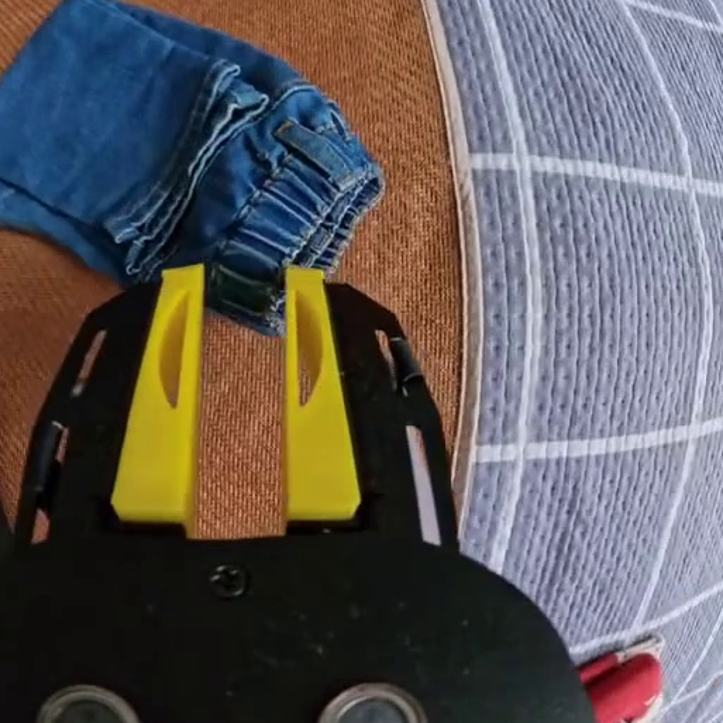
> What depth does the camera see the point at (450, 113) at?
28.2 cm
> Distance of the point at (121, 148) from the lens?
24.8 cm
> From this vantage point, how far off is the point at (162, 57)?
23.4 cm
